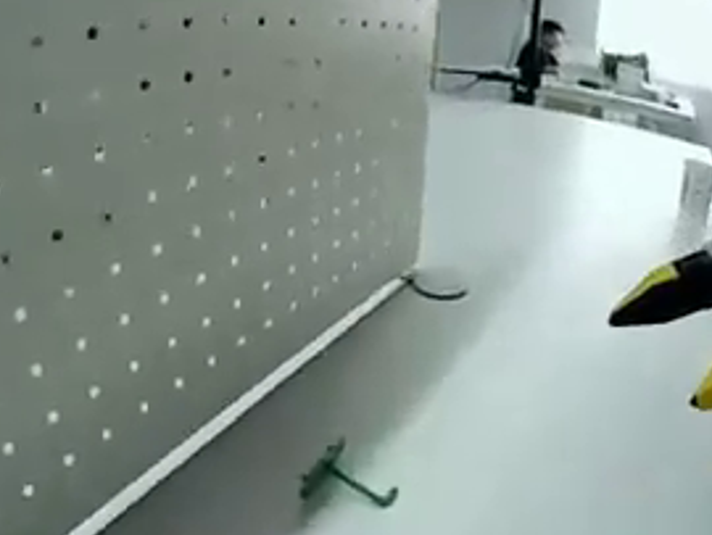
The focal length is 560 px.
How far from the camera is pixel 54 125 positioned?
189mm

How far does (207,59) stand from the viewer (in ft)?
0.818

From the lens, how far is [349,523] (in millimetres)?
263

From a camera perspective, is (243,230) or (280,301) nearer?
(243,230)

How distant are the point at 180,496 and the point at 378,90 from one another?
299mm

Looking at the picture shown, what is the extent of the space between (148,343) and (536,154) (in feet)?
3.256

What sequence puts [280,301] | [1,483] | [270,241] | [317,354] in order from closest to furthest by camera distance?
[1,483]
[270,241]
[280,301]
[317,354]

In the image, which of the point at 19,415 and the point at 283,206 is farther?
the point at 283,206

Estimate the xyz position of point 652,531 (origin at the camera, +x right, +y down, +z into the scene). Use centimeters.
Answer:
(16.4, 14.0, 25.0)

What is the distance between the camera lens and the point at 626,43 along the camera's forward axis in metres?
4.570

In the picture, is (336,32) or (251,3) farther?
(336,32)

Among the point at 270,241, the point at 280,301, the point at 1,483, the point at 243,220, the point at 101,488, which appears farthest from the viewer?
the point at 280,301

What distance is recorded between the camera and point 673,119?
296.5 cm

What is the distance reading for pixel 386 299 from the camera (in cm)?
48.8

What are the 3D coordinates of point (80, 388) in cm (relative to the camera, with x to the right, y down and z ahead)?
(-12.6, 5.2, 22.7)

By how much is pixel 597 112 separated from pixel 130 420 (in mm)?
3649

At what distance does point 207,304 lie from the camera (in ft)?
0.964

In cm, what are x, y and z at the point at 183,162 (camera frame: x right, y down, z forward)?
(-8.2, -5.2, 25.5)

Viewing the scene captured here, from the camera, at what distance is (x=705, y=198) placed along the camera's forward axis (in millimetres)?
815

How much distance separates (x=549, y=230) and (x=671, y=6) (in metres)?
5.100

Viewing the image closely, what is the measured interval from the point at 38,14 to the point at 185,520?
246mm

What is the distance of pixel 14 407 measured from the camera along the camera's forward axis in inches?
7.73

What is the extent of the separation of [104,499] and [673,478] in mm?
331
